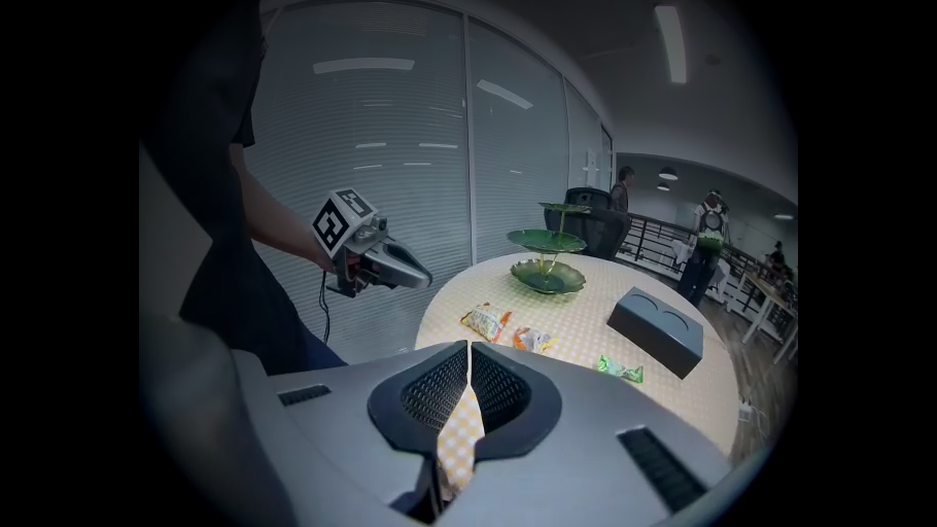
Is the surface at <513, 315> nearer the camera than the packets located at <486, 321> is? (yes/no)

no

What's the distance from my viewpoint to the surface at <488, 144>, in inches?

roughly 29.2 in

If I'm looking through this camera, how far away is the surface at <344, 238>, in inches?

roughly 6.4 in

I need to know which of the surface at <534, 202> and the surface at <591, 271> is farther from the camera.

the surface at <534, 202>

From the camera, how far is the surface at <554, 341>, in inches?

roughly 11.7 in

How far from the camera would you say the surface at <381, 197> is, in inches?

roughly 23.0 in

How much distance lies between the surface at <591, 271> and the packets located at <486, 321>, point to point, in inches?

roughly 22.4 in

